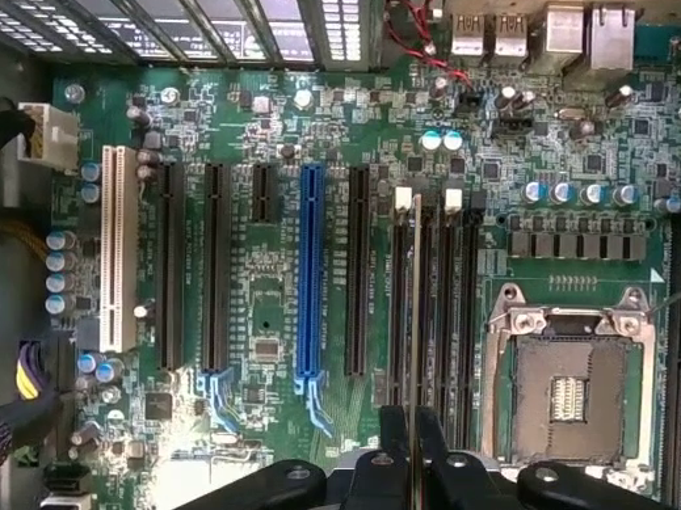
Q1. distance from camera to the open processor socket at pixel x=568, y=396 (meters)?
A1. 0.223 m

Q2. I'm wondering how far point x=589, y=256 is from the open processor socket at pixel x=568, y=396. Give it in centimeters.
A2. 6.3 cm

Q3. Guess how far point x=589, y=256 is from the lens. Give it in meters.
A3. 0.219 m

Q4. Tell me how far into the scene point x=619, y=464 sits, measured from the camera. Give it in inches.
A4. 8.7 in

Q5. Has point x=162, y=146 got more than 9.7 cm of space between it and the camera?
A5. Yes

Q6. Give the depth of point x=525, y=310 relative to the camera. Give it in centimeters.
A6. 22.1 cm

